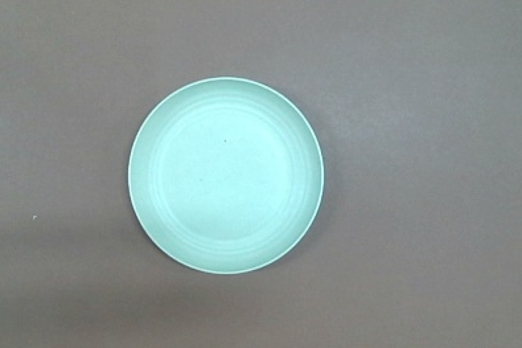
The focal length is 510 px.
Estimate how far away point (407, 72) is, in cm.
59.4
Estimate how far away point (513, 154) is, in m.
0.601
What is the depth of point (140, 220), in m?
0.599
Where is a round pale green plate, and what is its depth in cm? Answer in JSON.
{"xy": [226, 174], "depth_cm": 60.7}
